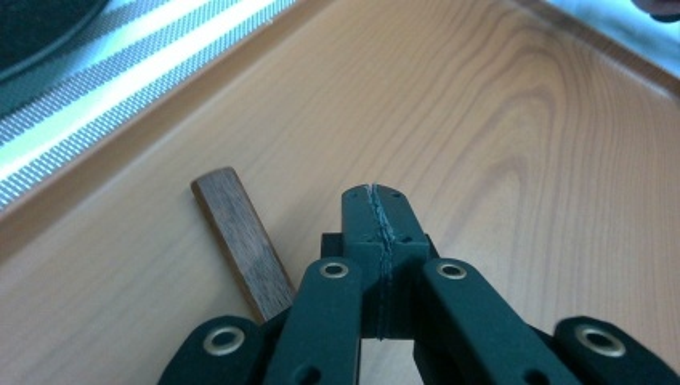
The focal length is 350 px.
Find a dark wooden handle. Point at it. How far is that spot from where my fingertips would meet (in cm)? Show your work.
Where the fingertips would meet: at (369, 215), depth: about 11.4 cm
Dark wooden handle: at (241, 236), depth: about 11.9 cm
Ahead = object depth - fingertip depth = 11.9 - 11.4 = 0.5 cm
Right of the fingertips: about -4.3 cm
Down from the fingertips: about 0.8 cm
Straight-line distance = sqrt(ahead^2 + right^2 + down^2) = sqrt(0.5^2 + (-4.3)^2 + 0.8^2) = 4.4 cm
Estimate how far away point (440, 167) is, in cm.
16.7
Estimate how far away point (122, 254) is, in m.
0.11
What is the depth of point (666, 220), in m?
0.19
